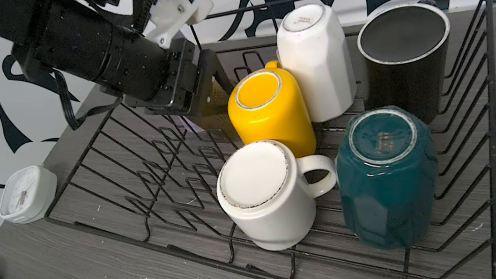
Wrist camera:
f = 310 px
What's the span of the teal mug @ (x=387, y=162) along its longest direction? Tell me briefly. 12.1 centimetres.
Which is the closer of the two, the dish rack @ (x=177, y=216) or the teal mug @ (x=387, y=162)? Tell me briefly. The teal mug, by the look of it.
